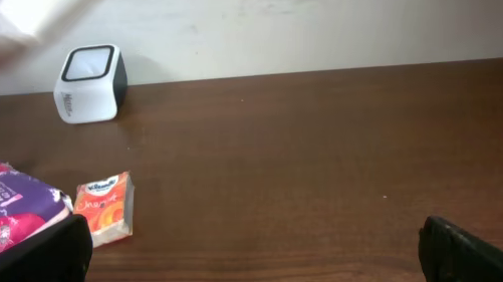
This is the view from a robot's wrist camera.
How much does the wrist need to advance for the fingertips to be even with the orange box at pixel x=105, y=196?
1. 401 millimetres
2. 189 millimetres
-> 2
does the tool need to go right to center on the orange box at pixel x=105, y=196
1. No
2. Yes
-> 1
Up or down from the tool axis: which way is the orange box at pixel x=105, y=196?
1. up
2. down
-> 2
